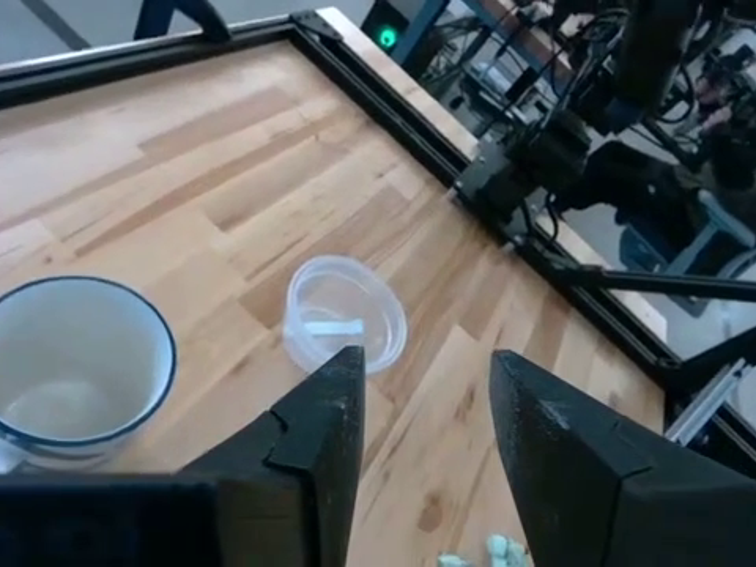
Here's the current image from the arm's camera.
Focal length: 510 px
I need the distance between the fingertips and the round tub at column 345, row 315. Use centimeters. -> 37.0 centimeters
